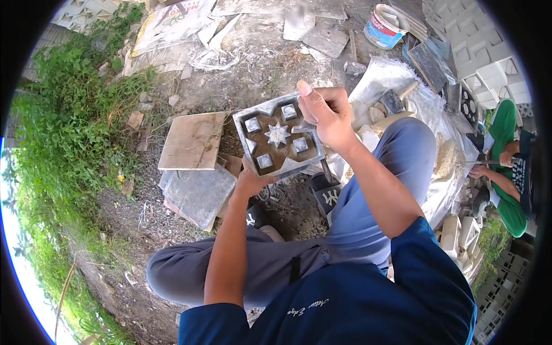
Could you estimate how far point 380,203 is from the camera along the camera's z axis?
0.866 ft

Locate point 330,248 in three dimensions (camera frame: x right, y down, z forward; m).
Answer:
(0.152, 0.181, 0.420)

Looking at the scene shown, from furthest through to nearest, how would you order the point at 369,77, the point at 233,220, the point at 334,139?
the point at 369,77
the point at 233,220
the point at 334,139

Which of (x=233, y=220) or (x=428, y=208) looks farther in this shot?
(x=428, y=208)

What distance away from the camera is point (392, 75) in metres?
0.558

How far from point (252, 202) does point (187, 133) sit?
14.60 inches

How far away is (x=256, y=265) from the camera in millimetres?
398

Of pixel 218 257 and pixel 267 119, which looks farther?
pixel 267 119

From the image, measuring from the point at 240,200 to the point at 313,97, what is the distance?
1.001ft

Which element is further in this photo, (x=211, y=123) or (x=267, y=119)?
(x=211, y=123)

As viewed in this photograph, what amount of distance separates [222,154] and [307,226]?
43.4cm

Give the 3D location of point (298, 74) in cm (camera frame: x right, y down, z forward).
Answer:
(10.8, -42.2, 62.3)

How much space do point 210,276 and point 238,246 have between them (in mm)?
90

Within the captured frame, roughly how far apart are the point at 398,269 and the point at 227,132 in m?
0.694

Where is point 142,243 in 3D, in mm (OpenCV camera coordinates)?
(-689, 344, 711)

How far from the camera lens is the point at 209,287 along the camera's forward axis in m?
0.274

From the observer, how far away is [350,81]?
1.991ft

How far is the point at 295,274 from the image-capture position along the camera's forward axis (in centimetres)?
39.8

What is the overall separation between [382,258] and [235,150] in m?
0.625

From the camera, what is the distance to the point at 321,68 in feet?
2.012

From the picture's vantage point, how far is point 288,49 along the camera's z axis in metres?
0.584

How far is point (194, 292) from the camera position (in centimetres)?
28.6

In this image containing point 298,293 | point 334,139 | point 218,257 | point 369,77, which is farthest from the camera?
point 369,77
